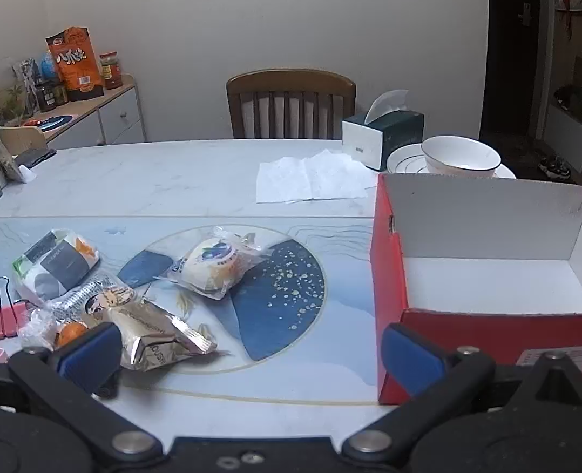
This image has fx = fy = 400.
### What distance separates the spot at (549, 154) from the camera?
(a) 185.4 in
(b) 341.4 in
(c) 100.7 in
c

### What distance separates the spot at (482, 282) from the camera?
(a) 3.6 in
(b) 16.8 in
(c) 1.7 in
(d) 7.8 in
b

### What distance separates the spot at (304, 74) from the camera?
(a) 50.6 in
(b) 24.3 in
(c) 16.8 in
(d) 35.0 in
a

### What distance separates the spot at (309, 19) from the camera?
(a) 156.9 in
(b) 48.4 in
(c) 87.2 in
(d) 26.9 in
b

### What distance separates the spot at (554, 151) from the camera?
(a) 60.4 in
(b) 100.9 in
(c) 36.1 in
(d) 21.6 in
b

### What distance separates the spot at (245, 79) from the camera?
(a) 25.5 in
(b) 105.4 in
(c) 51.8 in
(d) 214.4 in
c

